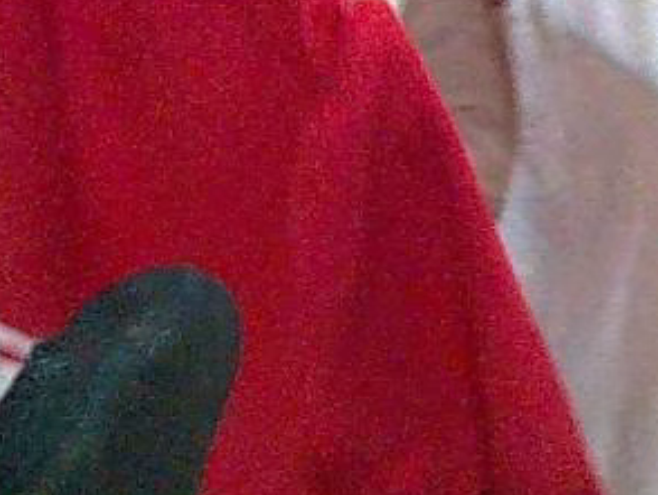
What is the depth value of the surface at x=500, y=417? 26.3 centimeters
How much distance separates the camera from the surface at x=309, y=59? 24.3 centimeters
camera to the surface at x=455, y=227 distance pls 24.7 centimeters
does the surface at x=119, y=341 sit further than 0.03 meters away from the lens yes
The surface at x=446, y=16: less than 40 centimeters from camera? yes
